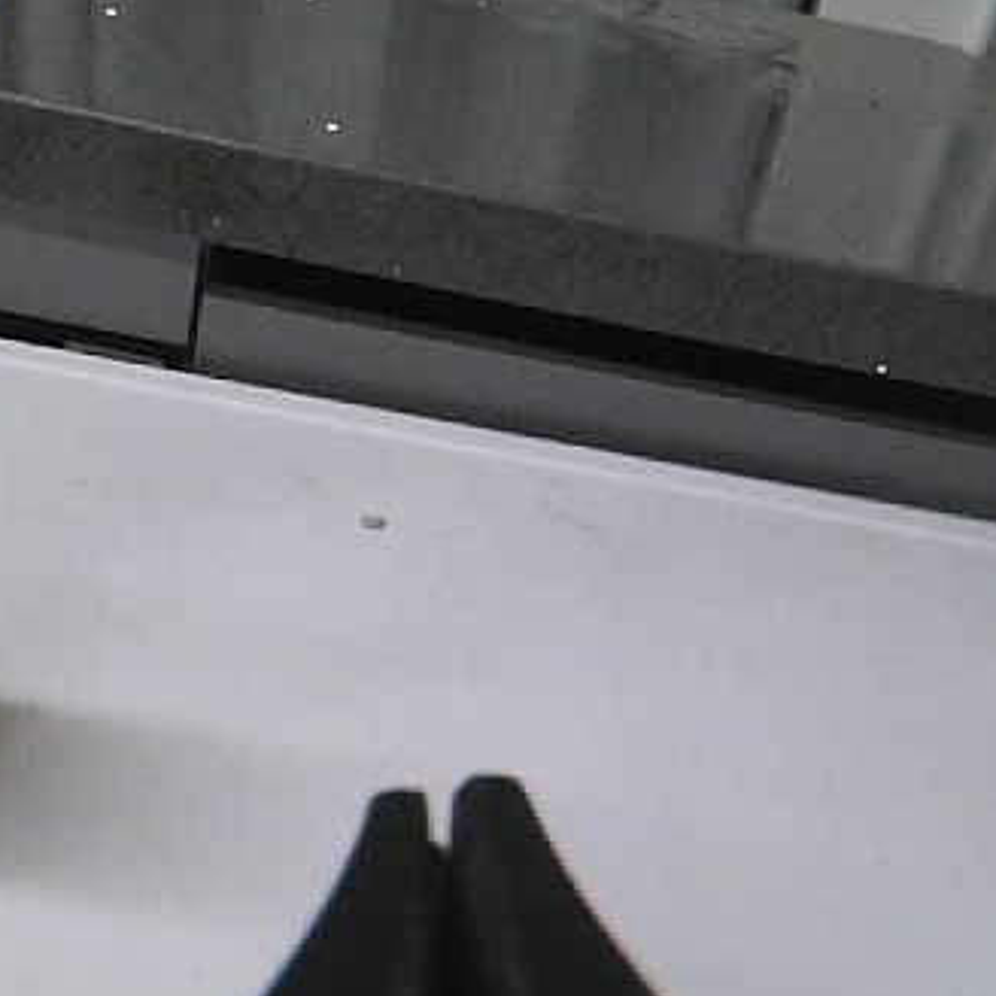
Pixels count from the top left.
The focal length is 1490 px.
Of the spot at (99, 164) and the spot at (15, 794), the spot at (99, 164) is higher.
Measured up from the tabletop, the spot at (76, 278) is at 27 millimeters.
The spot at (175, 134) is 95 millimeters above the tabletop.
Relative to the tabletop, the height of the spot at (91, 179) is 72 millimeters.
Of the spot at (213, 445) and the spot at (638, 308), the spot at (638, 308) is higher.
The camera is 250 millimeters above the tabletop.
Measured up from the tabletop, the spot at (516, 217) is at 90 millimeters.
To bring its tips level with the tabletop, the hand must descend 169 millimeters.
